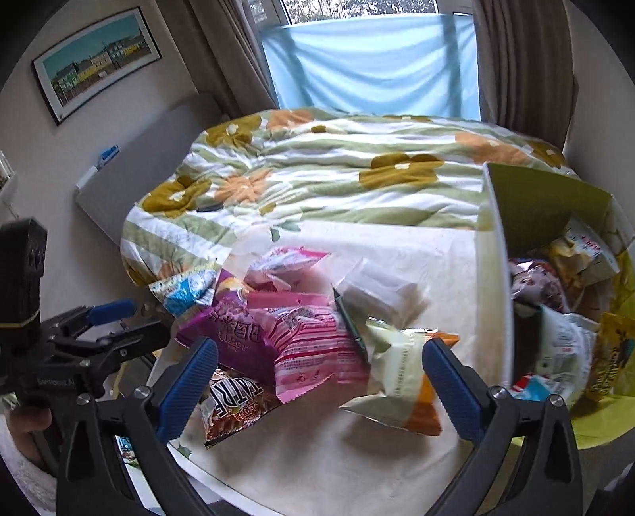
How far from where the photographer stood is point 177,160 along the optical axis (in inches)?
39.69

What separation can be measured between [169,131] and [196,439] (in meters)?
1.338

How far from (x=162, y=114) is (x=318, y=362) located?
1496 mm

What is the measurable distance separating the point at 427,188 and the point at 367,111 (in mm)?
868

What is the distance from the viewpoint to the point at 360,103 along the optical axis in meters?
1.124

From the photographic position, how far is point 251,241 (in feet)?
1.374

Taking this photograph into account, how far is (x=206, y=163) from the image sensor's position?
0.895 meters

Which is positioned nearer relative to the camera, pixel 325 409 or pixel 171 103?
pixel 325 409

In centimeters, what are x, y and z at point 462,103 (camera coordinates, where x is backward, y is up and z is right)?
(-90.5, 89.0, 76.8)

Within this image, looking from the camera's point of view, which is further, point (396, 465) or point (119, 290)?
point (119, 290)

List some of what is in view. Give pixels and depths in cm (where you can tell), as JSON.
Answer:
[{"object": "snack packets", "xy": [306, 341], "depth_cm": 19.8}, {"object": "green box", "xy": [544, 206]}]

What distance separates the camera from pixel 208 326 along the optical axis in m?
0.236

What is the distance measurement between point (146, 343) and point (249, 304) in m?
0.117

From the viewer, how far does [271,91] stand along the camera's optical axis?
1.114 metres

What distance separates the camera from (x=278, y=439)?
0.224 meters

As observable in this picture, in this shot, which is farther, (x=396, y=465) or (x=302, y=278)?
(x=302, y=278)

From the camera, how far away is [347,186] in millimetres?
695

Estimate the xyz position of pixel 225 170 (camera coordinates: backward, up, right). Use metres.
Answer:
(-0.910, 0.414, -0.390)
